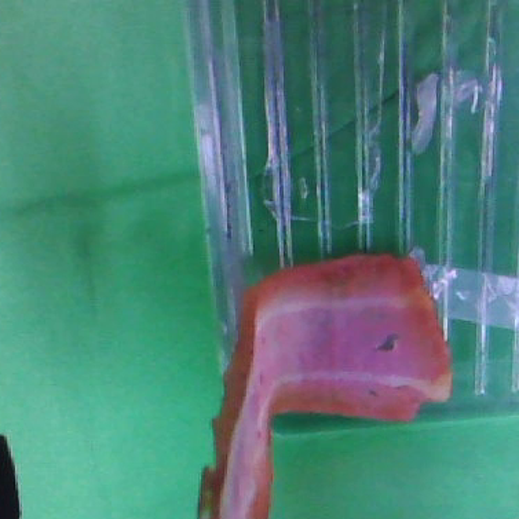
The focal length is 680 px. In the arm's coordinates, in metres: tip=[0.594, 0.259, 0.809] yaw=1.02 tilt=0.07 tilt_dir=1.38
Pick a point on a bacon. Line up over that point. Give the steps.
Bacon: pixel (340, 337)
Where the gripper would land: (266, 345)
Offset right in the picture ≈ 0.021 m
Offset up in the picture ≈ -0.002 m
Picture right, in the arm's axes = (cos(yaw), sin(yaw)) = (cos(1.02), sin(1.02)) = (0.523, 0.852)
Picture up, in the arm's axes = (-sin(yaw), cos(yaw)) = (-0.852, 0.523)
Move = offset right × picture right + offset up × picture up = 0.021 × (0.523, 0.852) + (-0.002) × (-0.852, 0.523) = (0.013, 0.017) m
Target = tip + move = (0.594, 0.259) + (0.013, 0.017) = (0.607, 0.276) m
Distance to move = √(0.013² + 0.017²) = 0.021 m
Already lined up (within 0.02 m)? 0.021 ≥ 0.02, so no
